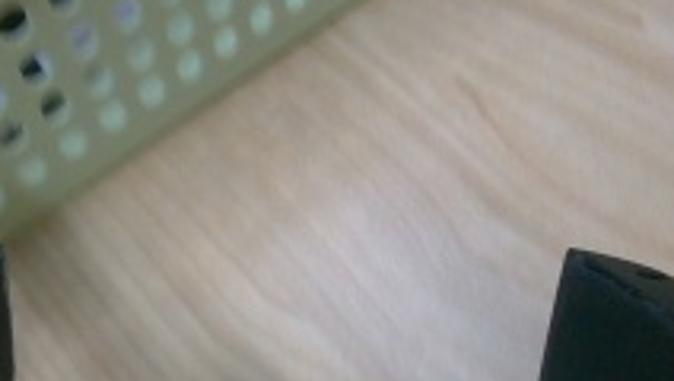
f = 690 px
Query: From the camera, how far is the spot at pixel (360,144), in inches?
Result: approximately 8.9 in
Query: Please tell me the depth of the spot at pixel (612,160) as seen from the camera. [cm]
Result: approximately 22.0 cm
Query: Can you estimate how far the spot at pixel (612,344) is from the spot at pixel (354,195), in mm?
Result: approximately 131 mm
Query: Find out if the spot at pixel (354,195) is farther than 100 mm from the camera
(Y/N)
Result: Y
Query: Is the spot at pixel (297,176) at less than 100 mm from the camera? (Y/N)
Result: N
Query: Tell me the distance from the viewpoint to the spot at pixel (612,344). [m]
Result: approximately 0.088 m
